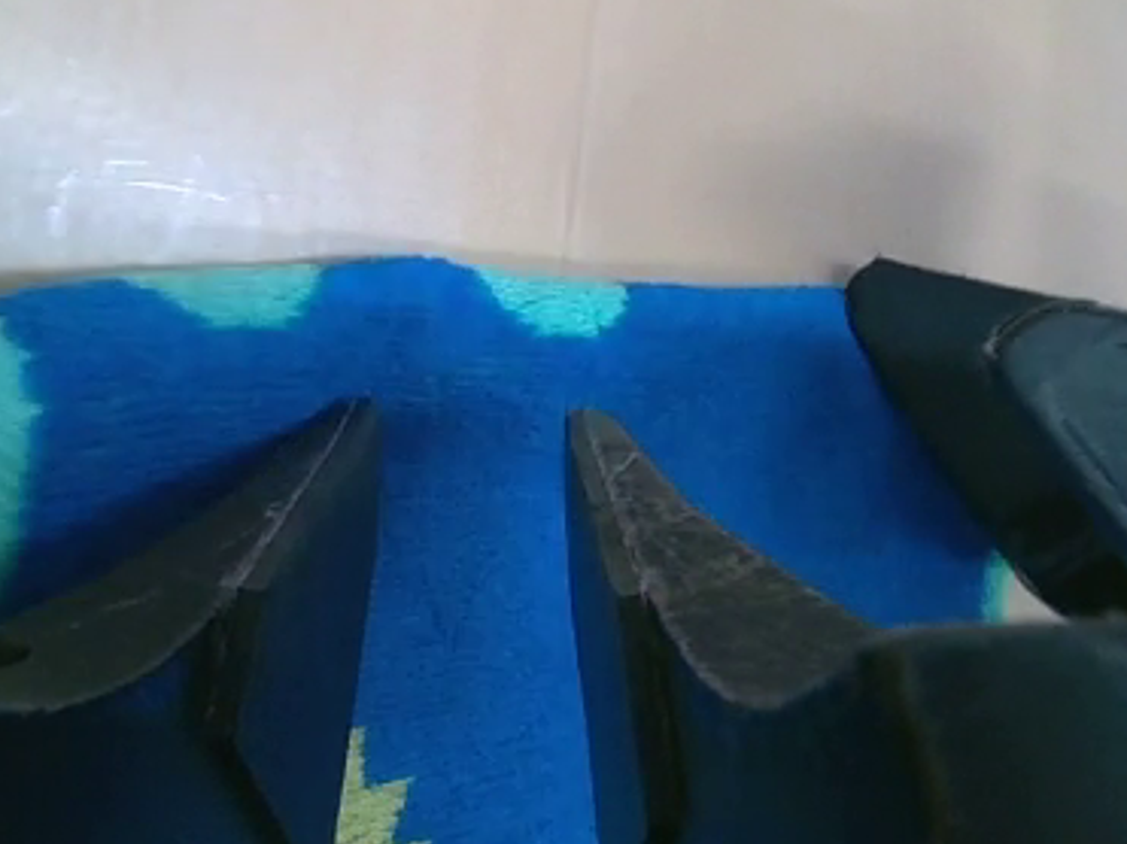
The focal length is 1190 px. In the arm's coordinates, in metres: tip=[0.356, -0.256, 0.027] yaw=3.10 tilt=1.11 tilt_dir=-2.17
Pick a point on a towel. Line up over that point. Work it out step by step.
Towel: pixel (95, 393)
Spot straight below the gripper: (423, 429)
Offset right in the image ≈ -0.048 m
Offset up in the image ≈ 0.009 m
Image right, in the arm's axes = (cos(yaw), sin(yaw)) = (cos(3.10), sin(3.10)) = (-0.999, 0.042)
Image up, in the arm's axes = (-sin(yaw), cos(yaw)) = (-0.042, -0.999)
Move = offset right × image right + offset up × image up = -0.048 × (-0.999, 0.042) + 0.009 × (-0.042, -0.999) = (0.048, -0.011) m
Target = tip + move = (0.356, -0.256) + (0.048, -0.011) = (0.404, -0.267) m
Length of the move = √(0.048² + (-0.011)²) = 0.049 m
Lined up before the move (within 0.02 m)? 0.049 ≥ 0.02, so no
